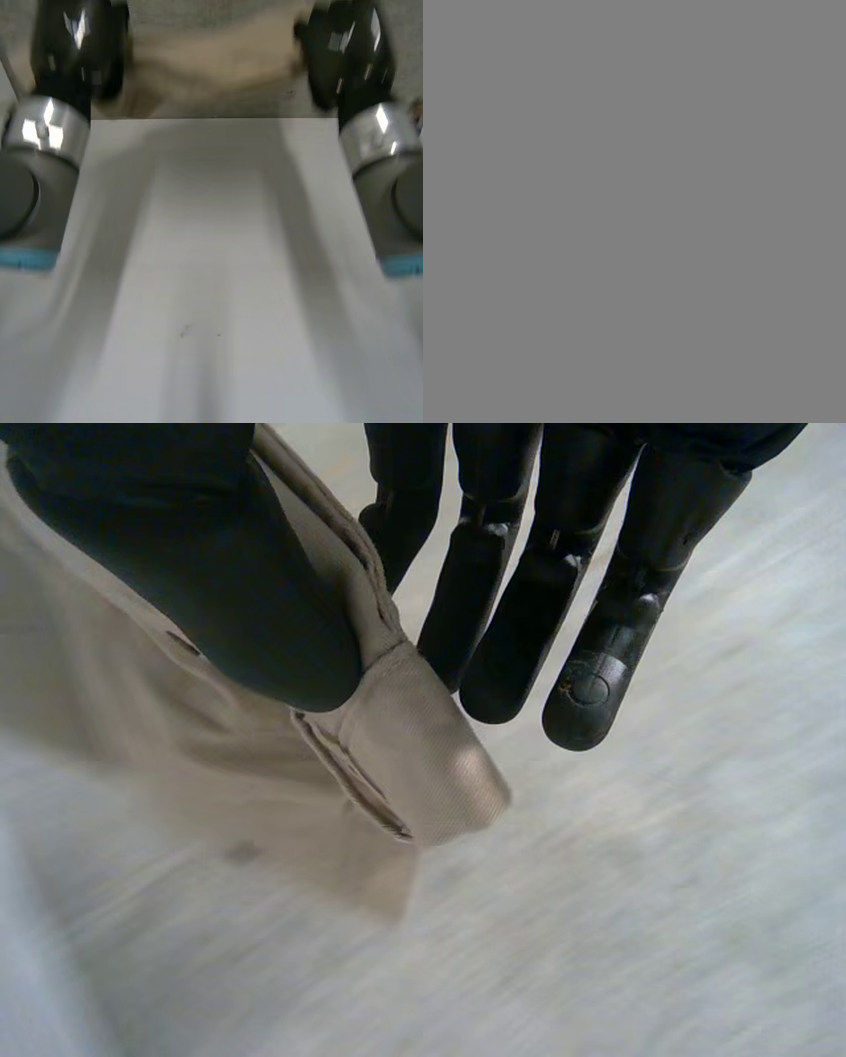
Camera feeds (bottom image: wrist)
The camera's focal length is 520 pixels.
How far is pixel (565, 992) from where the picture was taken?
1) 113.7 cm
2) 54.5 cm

2

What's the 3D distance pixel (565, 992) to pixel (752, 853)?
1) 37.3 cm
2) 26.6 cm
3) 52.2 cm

2

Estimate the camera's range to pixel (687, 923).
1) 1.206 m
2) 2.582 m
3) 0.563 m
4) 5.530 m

3

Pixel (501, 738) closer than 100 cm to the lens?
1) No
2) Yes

2

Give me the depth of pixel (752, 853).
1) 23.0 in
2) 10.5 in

1

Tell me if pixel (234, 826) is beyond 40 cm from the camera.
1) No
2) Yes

2

